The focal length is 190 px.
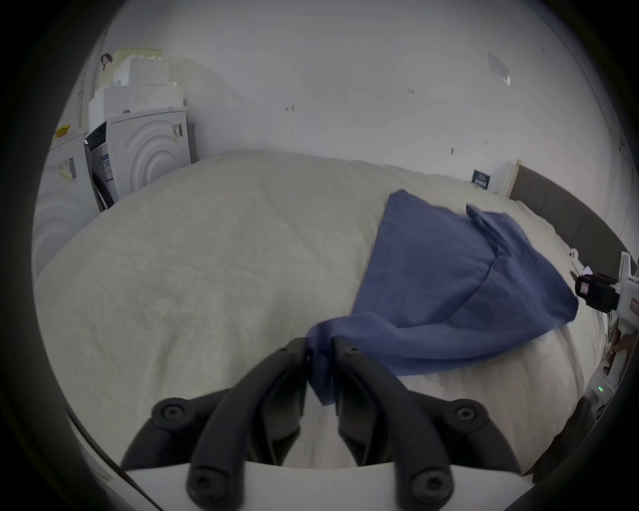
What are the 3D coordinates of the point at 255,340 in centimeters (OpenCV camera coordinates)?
(-6.1, 7.9, 15.9)

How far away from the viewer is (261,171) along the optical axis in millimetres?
559

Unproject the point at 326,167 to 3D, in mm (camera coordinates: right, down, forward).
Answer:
(25, -334, 657)

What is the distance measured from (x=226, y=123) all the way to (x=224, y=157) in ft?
0.964

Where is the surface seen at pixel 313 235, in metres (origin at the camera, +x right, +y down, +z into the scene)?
(-0.010, -0.033, 0.289)

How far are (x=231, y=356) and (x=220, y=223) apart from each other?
23.8cm

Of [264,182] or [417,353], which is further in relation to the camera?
[264,182]

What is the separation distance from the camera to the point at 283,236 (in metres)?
0.282

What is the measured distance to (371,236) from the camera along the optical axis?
0.300 meters

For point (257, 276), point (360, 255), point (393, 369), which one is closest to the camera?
point (393, 369)

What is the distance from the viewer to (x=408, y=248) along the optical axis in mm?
275

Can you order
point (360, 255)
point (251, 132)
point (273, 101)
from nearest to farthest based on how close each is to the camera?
point (360, 255)
point (273, 101)
point (251, 132)

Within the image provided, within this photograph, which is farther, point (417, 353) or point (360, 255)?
point (360, 255)

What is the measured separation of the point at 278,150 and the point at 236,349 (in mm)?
1066

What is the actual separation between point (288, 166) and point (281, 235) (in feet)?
1.465

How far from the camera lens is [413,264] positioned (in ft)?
0.804

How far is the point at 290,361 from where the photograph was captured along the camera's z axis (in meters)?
0.080

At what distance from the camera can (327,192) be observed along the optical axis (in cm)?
43.2

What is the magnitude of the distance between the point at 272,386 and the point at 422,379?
0.146m

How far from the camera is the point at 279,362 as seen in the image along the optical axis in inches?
3.06

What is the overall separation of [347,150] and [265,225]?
86.1cm

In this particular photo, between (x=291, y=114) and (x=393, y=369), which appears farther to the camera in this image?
(x=291, y=114)

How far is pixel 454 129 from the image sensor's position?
0.762 meters
